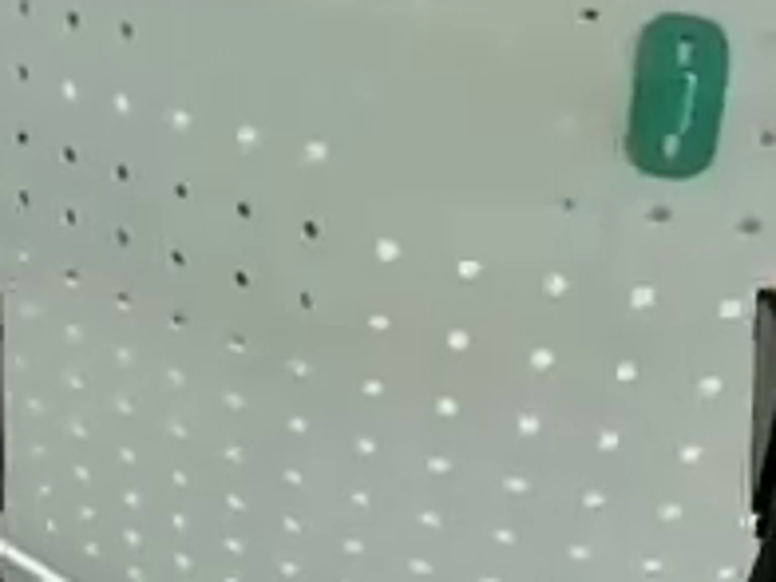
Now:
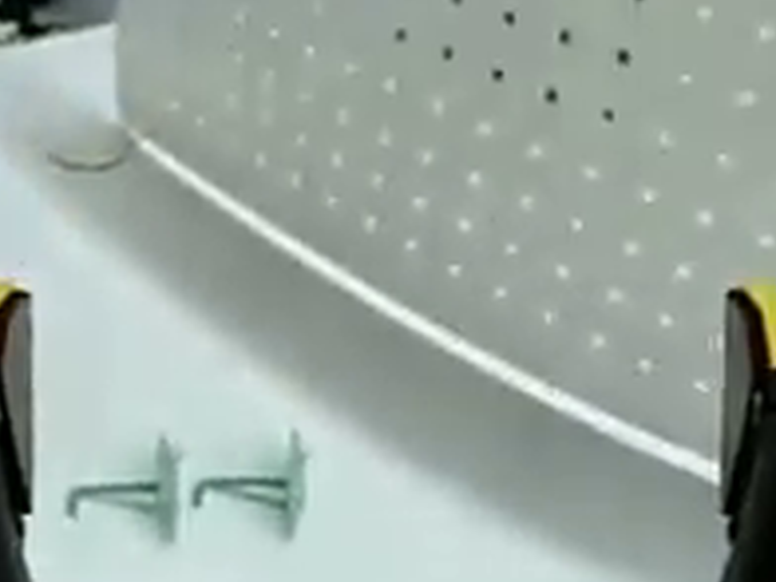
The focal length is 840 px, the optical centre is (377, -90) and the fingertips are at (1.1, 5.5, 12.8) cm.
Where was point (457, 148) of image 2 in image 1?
[156, 449]
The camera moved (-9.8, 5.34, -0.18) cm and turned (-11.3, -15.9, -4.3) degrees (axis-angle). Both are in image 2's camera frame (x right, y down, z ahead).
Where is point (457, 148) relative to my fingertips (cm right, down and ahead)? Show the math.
In image 1: (156, 449)
Lens distortion: too large to triangulate
Depth by eye ≈ 36.3 cm
Right of the camera ≈ 3.6 cm
Down from the camera ≈ 10.6 cm
Offset = (right, down, depth) − fingertips = (3.6, 10.6, 36.3) − (1.1, 5.5, 12.8) = (2.5, 5.1, 23.5) cm
Between the fingers? no
